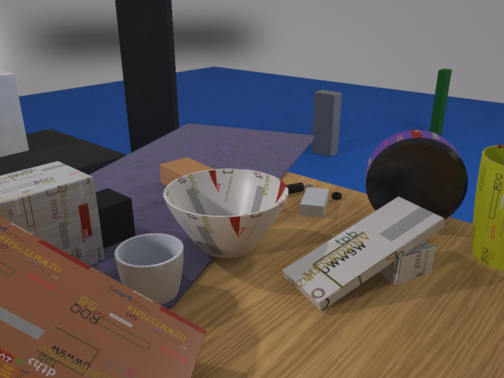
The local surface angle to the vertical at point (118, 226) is 0°.
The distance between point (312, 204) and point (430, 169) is 111 mm.
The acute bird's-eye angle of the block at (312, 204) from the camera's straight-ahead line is 15°.
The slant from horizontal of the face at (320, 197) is 0°.
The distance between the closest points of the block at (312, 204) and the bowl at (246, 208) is 54 mm.
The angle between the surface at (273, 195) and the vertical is 25°.
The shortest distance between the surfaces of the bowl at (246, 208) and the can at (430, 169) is 81 mm.
